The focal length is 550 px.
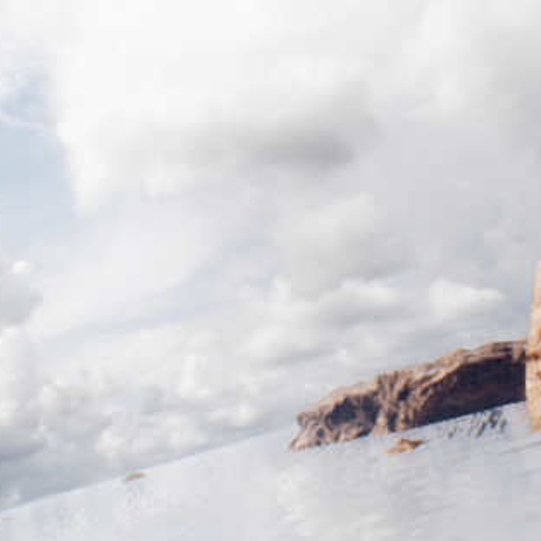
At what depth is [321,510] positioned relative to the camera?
82.1 m

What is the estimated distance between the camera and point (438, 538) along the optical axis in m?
55.0

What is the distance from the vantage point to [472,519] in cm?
5832

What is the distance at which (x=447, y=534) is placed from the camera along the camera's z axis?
182 feet

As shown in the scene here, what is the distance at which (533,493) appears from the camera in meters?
62.0

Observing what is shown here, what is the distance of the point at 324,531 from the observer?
68.8 metres

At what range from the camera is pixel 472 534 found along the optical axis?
53465mm

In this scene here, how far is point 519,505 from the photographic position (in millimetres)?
58914

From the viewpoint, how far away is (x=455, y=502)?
6686 cm
